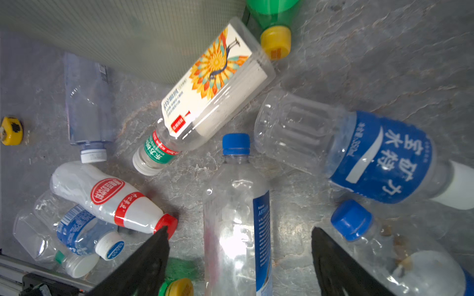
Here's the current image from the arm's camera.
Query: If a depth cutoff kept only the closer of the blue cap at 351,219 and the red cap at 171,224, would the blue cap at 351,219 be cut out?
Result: no
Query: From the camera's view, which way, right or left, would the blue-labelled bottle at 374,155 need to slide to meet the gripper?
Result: left
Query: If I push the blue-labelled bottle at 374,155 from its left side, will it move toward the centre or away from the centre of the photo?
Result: away from the centre
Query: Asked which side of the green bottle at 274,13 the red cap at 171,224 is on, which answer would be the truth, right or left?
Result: left
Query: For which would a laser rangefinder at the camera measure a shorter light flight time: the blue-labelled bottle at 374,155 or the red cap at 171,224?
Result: the blue-labelled bottle
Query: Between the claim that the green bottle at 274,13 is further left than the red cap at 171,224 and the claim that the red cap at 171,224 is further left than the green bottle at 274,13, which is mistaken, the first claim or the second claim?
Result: the first claim
